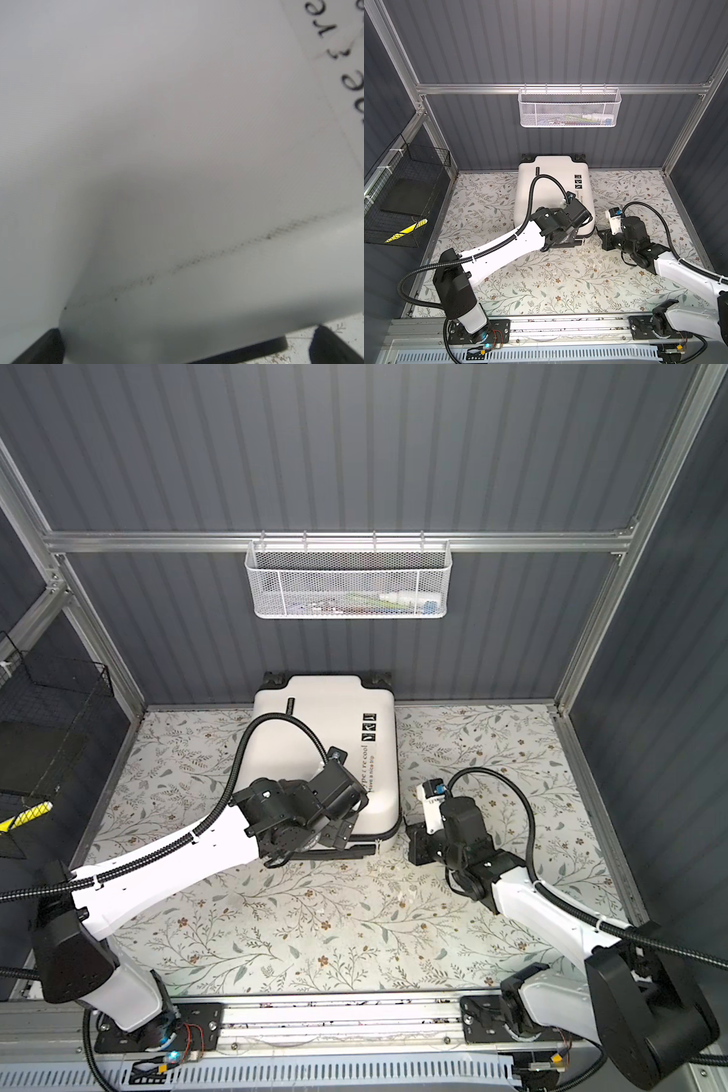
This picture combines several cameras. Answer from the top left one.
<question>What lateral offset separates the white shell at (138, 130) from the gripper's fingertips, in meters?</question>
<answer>To line the gripper up with the white shell at (138, 130), it needs to move 0.017m to the left.</answer>
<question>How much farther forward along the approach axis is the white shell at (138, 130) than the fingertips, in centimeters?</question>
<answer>The fingertips would draw even with the white shell at (138, 130) after a forward move of 3.6cm.</answer>
